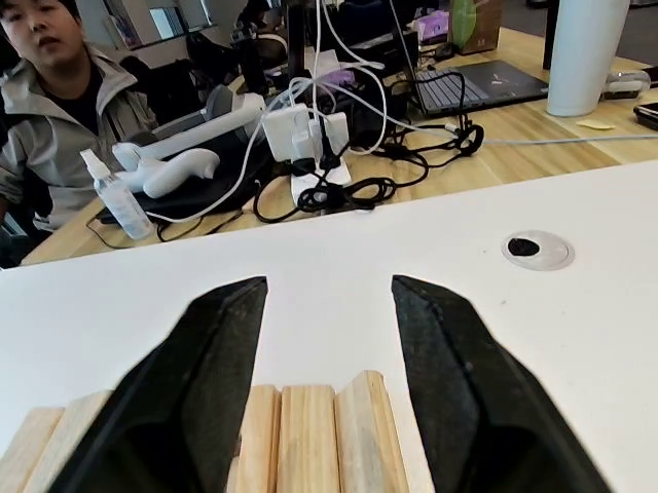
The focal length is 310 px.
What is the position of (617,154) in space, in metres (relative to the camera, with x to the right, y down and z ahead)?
(0.368, -0.141, 0.394)

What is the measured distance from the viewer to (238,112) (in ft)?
1.822

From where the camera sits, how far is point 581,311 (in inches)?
9.47

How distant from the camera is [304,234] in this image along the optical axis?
15.44 inches

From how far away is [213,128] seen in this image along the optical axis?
54.6 cm

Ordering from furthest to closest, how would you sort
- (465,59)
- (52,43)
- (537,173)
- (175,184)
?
(465,59), (52,43), (175,184), (537,173)

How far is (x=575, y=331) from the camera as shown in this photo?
231mm

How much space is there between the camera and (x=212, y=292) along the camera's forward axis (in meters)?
0.082

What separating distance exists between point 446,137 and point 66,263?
63.1cm

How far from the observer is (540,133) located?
1.563 feet

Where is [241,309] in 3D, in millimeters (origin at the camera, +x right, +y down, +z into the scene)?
(-22, 11, 79)

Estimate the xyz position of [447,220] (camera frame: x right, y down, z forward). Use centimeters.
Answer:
(13.6, -5.1, 35.5)

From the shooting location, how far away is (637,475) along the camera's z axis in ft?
0.536

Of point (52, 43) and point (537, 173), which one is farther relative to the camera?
point (52, 43)

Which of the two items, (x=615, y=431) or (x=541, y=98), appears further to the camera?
(x=541, y=98)

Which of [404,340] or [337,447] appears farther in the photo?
[337,447]

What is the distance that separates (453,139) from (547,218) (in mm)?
244

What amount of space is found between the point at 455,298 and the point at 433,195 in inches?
14.42

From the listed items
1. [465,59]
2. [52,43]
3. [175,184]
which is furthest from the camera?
[465,59]

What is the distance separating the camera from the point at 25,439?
0.756 ft

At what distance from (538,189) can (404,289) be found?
14.33 inches

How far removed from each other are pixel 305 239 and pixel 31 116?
880 millimetres

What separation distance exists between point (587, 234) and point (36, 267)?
71.6 centimetres
